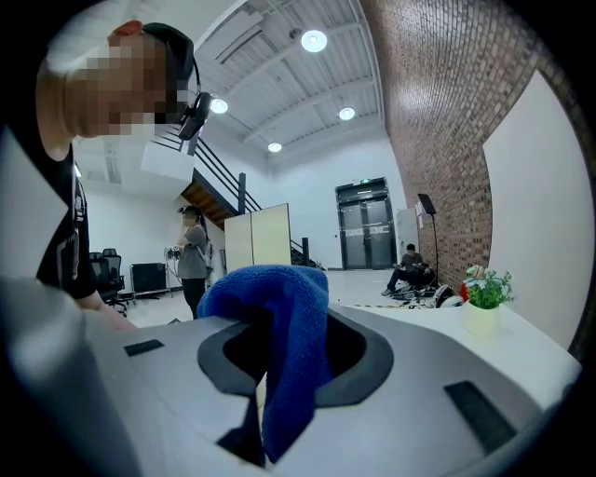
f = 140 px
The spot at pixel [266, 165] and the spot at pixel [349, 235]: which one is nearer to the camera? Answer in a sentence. The spot at pixel [266, 165] and the spot at pixel [349, 235] differ in depth, and the closer of them is the spot at pixel [349, 235].
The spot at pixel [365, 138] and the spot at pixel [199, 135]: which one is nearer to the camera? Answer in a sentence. The spot at pixel [365, 138] and the spot at pixel [199, 135] differ in depth, and the closer of them is the spot at pixel [199, 135].
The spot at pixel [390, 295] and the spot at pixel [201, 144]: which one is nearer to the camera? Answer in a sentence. The spot at pixel [390, 295] and the spot at pixel [201, 144] differ in depth, and the closer of them is the spot at pixel [390, 295].
